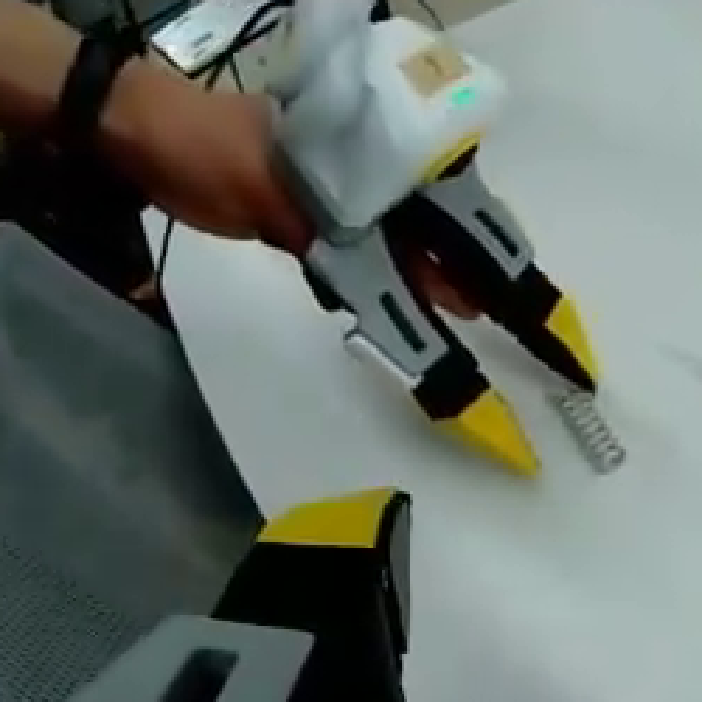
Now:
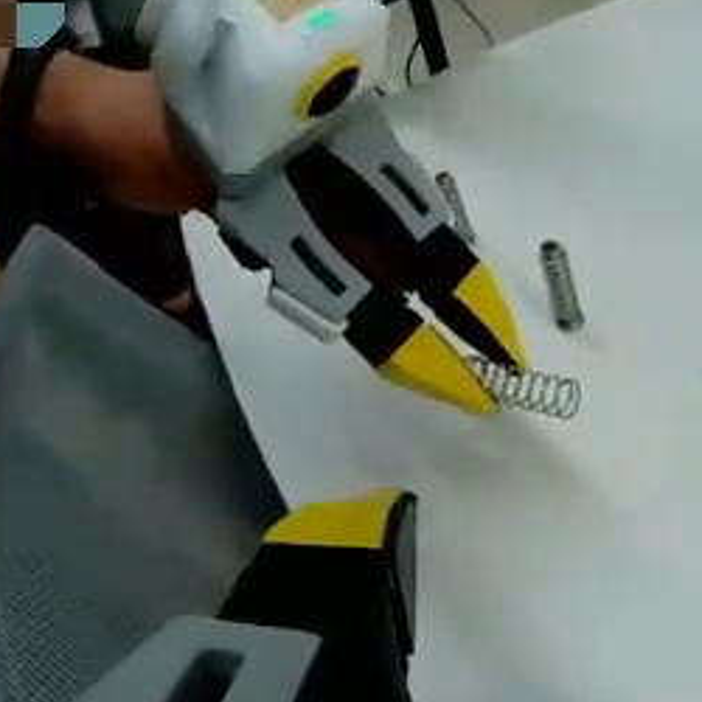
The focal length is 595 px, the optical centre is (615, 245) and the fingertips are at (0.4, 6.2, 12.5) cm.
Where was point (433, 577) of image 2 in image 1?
[425, 574]
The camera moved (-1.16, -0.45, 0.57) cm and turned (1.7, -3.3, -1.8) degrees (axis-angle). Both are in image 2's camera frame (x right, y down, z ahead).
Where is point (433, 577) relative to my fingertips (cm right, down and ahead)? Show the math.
Same point in image 1: (425, 574)
Lens distortion: too large to triangulate
Estimated depth ≈ 23.1 cm
Right of the camera ≈ -8.2 cm
Down from the camera ≈ 15.0 cm
From the fingertips = (right, down, depth) − fingertips = (-8.2, 15.0, 23.1) − (0.4, 6.2, 12.5) = (-8.6, 8.8, 10.6) cm
Between the fingers? no
